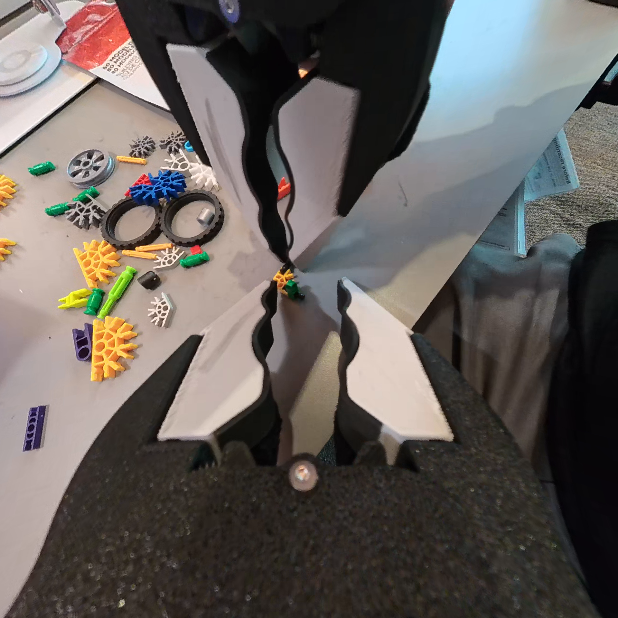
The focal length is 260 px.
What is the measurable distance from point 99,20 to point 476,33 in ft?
1.232

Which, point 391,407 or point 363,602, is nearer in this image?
point 363,602

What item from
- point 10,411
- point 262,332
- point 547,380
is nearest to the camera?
point 262,332

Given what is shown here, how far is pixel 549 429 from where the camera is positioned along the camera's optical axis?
195mm

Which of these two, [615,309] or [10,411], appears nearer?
[10,411]

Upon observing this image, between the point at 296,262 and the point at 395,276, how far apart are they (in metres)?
0.060

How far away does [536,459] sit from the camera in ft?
0.648

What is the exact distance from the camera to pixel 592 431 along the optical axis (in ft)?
0.538

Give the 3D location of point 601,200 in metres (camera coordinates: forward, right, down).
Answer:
(0.940, 1.059, -0.393)

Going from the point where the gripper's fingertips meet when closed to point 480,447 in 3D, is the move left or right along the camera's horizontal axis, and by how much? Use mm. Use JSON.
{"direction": "right", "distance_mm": 39}

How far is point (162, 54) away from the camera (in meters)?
0.082

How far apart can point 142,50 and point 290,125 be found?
2.21 inches

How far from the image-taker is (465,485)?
0.174ft

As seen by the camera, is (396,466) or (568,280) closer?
(396,466)

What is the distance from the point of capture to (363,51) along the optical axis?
58 millimetres

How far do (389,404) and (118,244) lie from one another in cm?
19.7

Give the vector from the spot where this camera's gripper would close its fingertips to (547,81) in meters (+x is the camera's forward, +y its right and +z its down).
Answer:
(0.041, 0.177, -0.154)

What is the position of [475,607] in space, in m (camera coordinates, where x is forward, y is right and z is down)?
(0.037, 0.024, 0.042)

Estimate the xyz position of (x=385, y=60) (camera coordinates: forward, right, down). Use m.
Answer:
(0.058, 0.017, -0.055)

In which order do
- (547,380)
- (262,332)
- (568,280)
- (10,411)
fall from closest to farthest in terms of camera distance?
(262,332) < (10,411) < (547,380) < (568,280)

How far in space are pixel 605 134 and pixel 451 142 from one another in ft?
4.872

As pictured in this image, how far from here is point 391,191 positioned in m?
0.176

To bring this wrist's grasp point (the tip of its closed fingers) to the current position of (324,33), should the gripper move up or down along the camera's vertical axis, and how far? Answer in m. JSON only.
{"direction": "up", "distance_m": 0.047}

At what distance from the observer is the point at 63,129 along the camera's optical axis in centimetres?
23.4

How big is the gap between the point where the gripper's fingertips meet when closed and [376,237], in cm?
5.4

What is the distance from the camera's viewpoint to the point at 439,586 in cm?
3.8

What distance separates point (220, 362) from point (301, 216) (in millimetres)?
67
